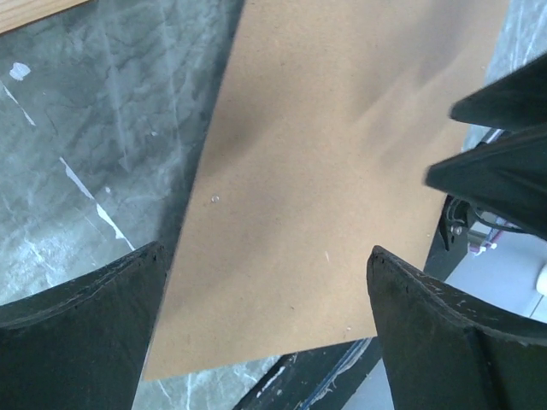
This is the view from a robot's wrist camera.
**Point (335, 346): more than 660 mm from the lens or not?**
No

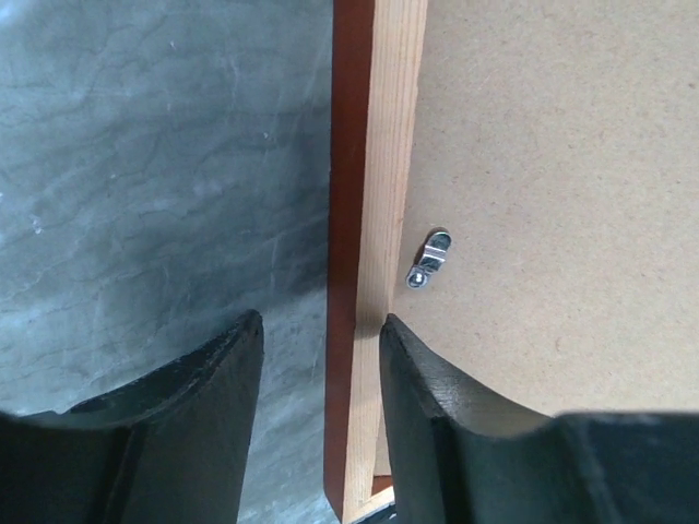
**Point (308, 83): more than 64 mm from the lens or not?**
Yes

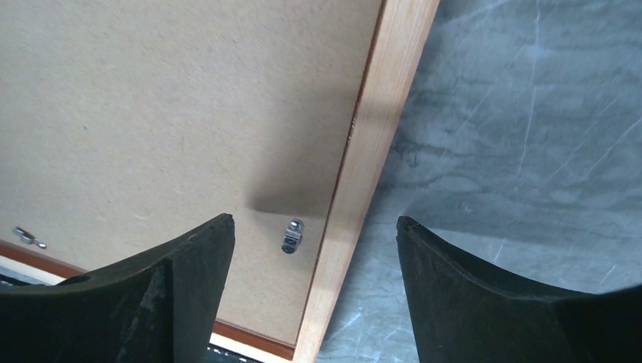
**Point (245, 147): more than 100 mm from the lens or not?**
Yes

